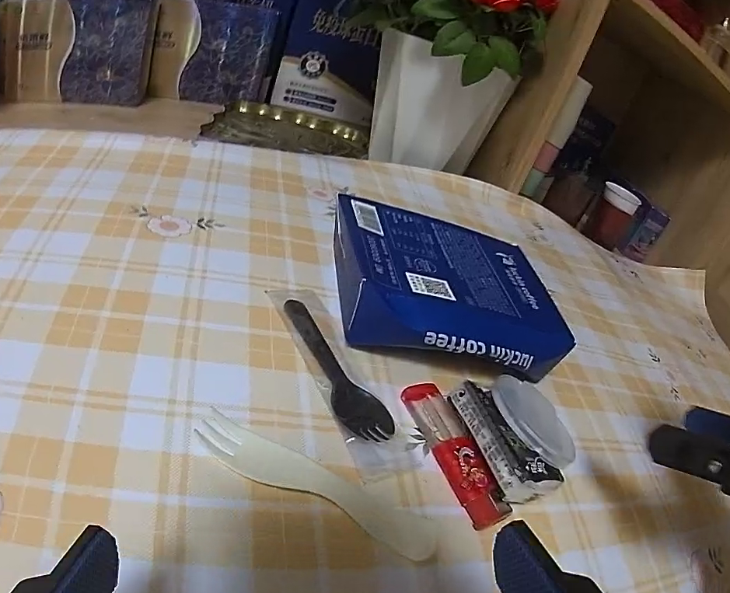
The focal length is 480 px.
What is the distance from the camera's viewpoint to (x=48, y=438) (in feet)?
0.517

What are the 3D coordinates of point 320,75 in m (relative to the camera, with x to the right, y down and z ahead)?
(-0.059, -0.356, 0.707)

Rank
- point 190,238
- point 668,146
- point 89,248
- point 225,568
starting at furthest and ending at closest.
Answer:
point 668,146
point 190,238
point 89,248
point 225,568

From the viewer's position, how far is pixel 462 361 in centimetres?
29.8

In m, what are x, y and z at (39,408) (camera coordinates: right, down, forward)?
(-0.139, 0.043, 0.166)

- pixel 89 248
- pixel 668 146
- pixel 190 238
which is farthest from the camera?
pixel 668 146

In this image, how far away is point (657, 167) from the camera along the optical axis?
79.6cm

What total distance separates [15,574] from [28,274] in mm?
175

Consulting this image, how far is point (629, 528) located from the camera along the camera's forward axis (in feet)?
0.773

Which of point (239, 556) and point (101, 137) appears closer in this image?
point (239, 556)

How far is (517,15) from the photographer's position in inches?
17.29

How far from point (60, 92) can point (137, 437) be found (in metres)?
0.598

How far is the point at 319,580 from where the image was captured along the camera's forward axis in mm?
155

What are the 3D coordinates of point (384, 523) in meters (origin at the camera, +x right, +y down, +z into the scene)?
(0.010, 0.095, 0.186)

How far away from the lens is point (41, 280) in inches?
8.89

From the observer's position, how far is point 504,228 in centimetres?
52.8

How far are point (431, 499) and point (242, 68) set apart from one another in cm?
63.6

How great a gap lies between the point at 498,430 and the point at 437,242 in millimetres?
143

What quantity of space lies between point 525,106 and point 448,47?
0.583ft

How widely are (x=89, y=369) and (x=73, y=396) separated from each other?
0.018m

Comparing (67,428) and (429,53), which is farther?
(429,53)

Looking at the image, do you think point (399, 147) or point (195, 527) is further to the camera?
point (399, 147)

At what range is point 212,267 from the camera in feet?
0.932
